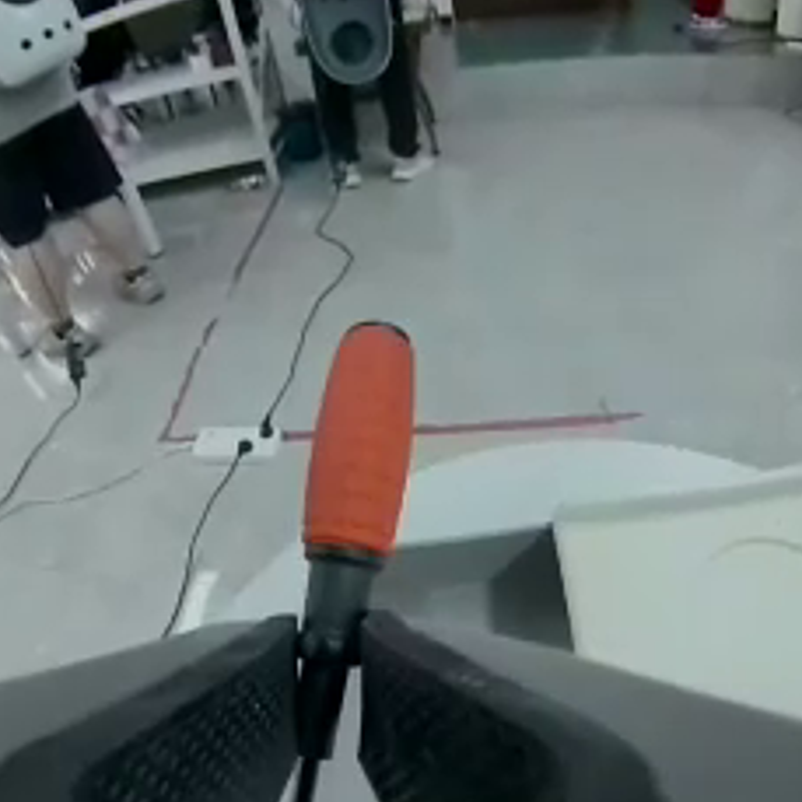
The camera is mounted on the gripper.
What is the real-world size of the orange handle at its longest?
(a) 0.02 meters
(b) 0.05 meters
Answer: (b) 0.05 meters
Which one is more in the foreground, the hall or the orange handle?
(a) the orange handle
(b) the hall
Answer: (a) the orange handle
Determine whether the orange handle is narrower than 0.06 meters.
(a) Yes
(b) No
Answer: (a) Yes
